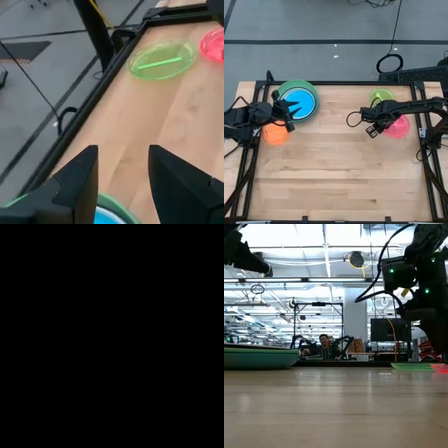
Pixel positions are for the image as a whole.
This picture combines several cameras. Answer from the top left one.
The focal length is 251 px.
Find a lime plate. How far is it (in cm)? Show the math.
Position in the image: (163, 58)
Opposite edges: (130, 60), (194, 60)
Size in the image = 194 - 130 = 64 px
Actual size ~ 15.5 cm
Distance from the camera = focal length * actual size / size in the image = 251 * 15.5 / 64 = 60.8 cm
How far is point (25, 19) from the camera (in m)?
4.59
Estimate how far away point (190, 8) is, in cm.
69.7
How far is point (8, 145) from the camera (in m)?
2.06
